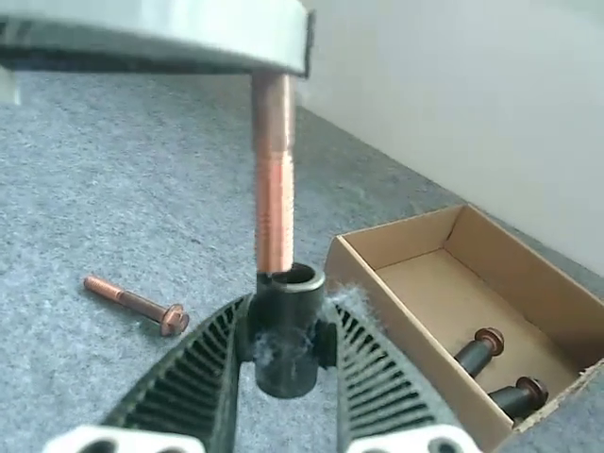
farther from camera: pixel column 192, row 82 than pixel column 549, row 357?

Yes

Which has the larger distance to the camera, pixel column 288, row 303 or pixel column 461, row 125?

Pixel column 461, row 125

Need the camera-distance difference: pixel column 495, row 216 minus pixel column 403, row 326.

0.226 m

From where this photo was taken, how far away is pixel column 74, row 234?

0.324 m

